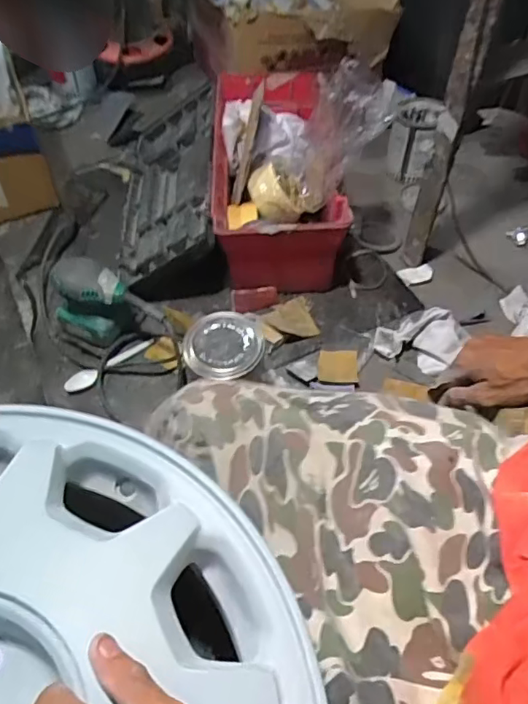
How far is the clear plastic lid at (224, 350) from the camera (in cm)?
71.5
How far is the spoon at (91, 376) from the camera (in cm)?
83.1
